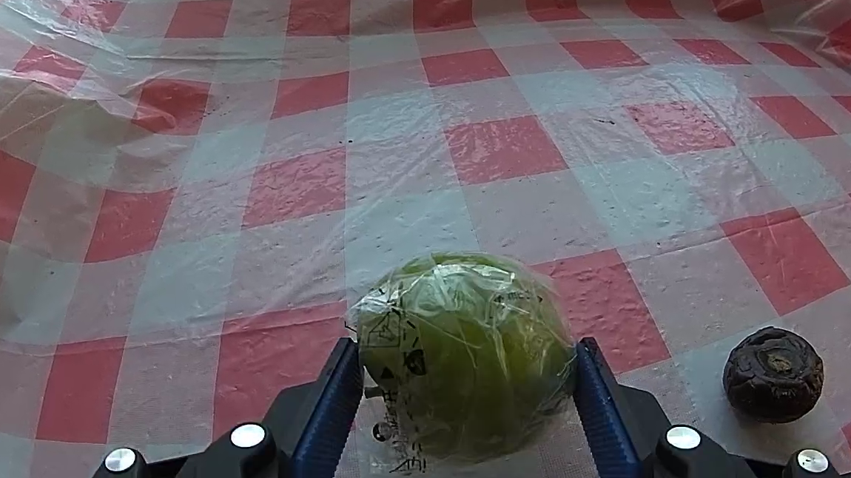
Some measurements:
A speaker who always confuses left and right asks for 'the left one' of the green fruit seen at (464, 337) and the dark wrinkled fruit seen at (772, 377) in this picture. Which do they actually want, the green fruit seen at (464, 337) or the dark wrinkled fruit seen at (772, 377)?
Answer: the dark wrinkled fruit
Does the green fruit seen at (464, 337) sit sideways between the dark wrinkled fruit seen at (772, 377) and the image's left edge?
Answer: yes
